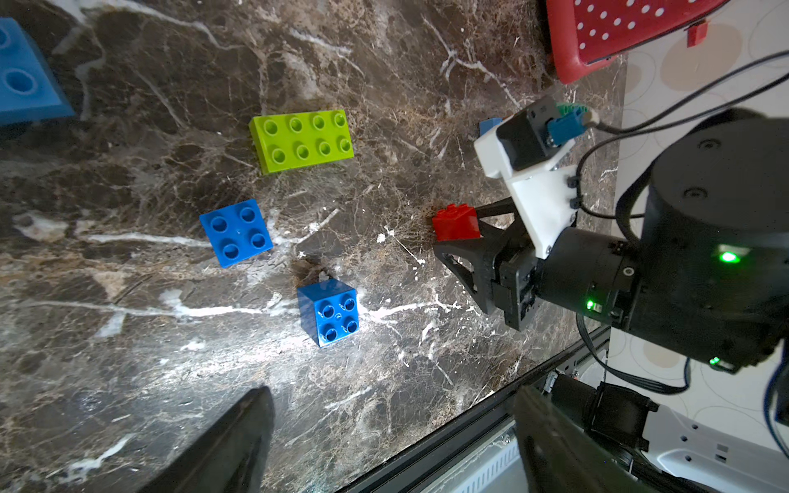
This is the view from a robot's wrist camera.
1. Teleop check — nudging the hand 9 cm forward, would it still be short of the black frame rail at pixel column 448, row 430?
yes
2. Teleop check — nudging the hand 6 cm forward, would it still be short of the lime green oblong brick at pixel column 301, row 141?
yes
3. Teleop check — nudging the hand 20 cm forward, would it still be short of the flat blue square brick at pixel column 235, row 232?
no
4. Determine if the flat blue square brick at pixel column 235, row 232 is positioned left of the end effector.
yes
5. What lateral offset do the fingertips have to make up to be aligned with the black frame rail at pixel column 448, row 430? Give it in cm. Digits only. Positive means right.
+7.2
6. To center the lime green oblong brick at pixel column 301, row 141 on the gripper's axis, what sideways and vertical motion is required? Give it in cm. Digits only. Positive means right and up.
(-6.0, +6.3)
